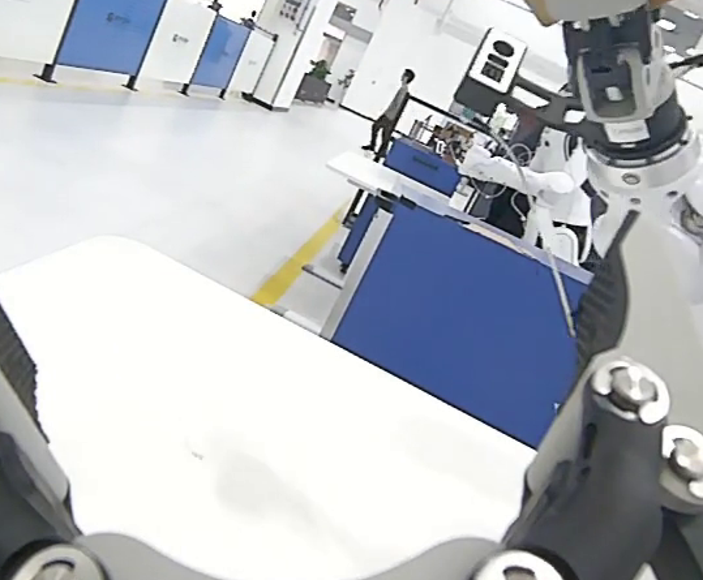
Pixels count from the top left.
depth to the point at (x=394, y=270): 124 centimetres
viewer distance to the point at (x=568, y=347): 123 centimetres
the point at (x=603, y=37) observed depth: 38 centimetres
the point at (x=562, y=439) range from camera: 9 centimetres
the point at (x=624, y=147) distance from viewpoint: 44 centimetres
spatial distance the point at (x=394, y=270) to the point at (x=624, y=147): 81 centimetres
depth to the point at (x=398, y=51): 700 centimetres
